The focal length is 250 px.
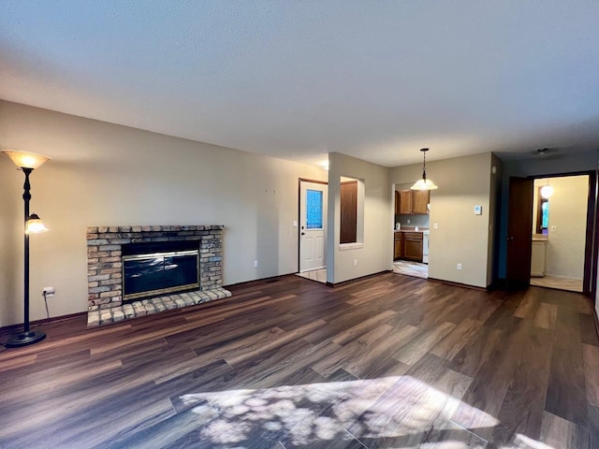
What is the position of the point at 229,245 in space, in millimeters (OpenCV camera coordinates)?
(-1320, 399, 4766)

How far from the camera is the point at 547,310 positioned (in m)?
3.80

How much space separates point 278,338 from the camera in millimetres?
2826

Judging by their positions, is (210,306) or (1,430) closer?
(1,430)

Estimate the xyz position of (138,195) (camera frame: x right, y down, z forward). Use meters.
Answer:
(-2.40, -0.44, 3.76)

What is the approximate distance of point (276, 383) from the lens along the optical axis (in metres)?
2.07

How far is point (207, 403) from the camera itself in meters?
1.84

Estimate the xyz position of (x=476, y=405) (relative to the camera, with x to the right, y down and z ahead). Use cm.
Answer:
(129, 132, 183)

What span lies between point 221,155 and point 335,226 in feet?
8.21

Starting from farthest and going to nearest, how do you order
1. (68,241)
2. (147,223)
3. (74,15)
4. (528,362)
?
(147,223), (68,241), (528,362), (74,15)

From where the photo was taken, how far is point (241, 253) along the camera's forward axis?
4926 millimetres

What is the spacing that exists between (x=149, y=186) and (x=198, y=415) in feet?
10.7

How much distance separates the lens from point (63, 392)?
194 cm

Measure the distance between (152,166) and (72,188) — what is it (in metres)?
1.00

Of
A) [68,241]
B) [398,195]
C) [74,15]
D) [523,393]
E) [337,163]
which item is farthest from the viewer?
[398,195]

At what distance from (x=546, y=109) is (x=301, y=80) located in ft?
9.03

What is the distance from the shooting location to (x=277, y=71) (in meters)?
2.14

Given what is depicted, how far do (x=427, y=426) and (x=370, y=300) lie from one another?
2.47 m

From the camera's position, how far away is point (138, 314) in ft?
11.0

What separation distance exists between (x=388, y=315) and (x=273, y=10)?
3.52 m

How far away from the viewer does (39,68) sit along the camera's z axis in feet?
7.09

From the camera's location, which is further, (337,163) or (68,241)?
(337,163)

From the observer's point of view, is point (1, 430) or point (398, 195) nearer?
point (1, 430)
